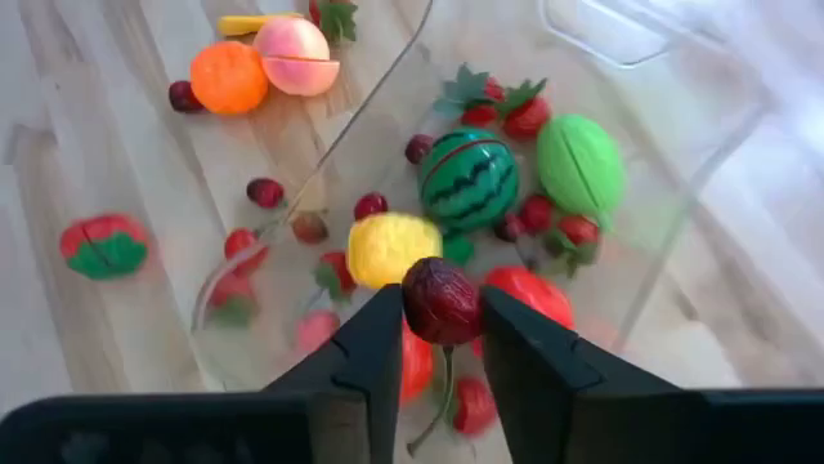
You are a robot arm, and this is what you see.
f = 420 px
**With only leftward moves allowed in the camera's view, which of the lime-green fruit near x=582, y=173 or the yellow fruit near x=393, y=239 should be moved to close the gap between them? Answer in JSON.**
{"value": "the lime-green fruit"}

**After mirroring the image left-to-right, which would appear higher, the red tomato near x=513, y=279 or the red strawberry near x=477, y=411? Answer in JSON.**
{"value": "the red tomato"}

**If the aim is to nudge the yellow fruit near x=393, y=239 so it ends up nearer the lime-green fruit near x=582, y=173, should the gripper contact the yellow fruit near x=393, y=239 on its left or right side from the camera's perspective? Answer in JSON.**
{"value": "left"}

